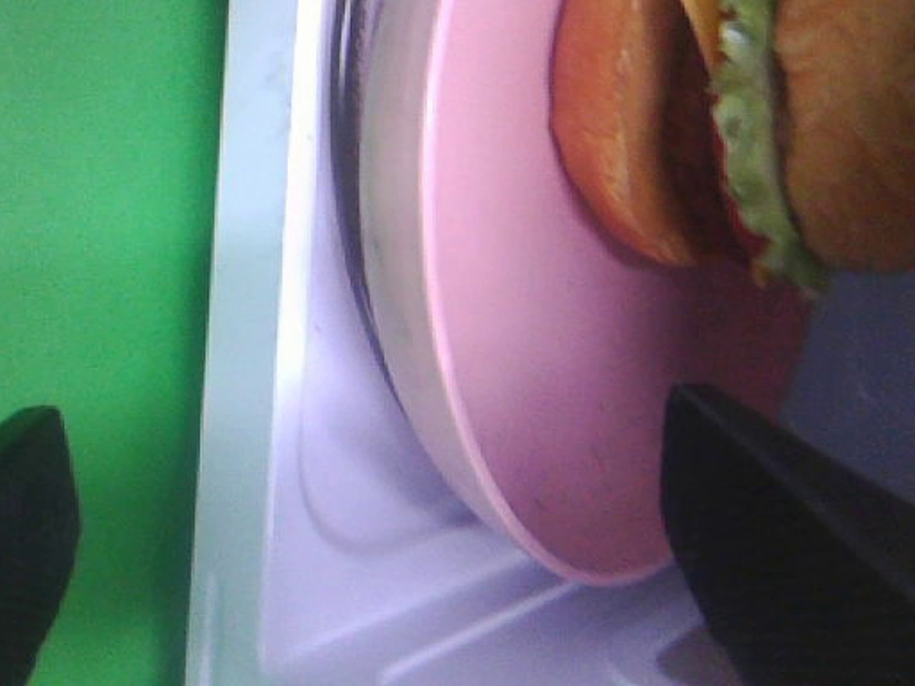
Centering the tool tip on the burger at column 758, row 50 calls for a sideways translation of 9.4 cm right.
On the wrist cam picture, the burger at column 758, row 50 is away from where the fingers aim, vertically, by 3.6 cm up.
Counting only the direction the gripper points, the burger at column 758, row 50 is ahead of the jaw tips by 10.4 cm.
